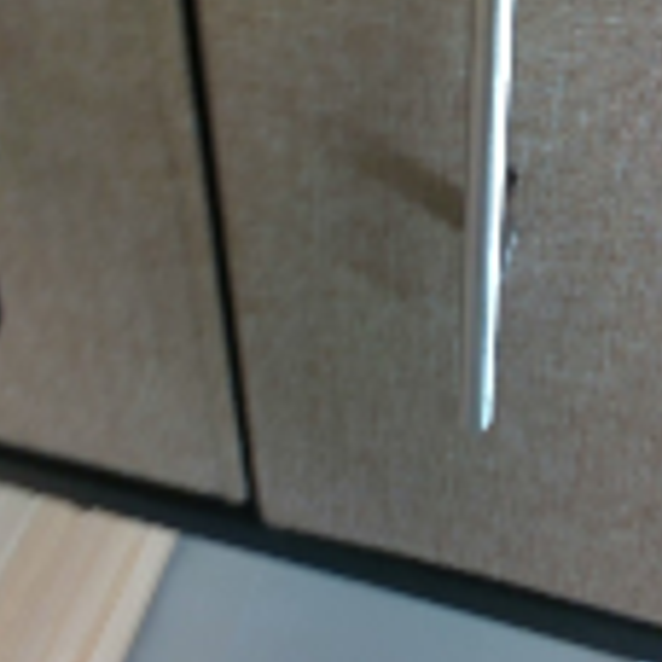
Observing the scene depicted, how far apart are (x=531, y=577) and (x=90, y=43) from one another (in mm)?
231

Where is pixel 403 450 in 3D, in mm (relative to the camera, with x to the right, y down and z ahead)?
(29, 36, 289)

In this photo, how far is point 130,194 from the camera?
286 millimetres

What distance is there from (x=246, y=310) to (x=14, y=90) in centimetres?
11.0

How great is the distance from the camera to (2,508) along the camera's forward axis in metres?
0.509

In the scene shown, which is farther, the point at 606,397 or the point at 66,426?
the point at 66,426

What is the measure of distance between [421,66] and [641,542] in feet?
0.515

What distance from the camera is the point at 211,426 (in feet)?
1.058

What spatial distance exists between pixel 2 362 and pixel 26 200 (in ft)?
0.242

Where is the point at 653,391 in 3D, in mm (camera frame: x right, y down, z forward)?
(110, 16, 244)

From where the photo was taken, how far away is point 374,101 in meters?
0.236

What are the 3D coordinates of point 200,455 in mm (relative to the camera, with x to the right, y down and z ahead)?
(-60, 43, 332)

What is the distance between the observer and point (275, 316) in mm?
283

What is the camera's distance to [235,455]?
325mm

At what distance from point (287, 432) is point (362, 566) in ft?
0.194

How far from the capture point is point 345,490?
1.011 ft

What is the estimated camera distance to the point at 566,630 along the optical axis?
0.972 feet

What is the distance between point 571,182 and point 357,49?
0.075 metres

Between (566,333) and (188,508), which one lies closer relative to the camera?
(566,333)

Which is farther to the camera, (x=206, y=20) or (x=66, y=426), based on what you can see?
(x=66, y=426)

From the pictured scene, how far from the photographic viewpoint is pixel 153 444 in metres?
0.338
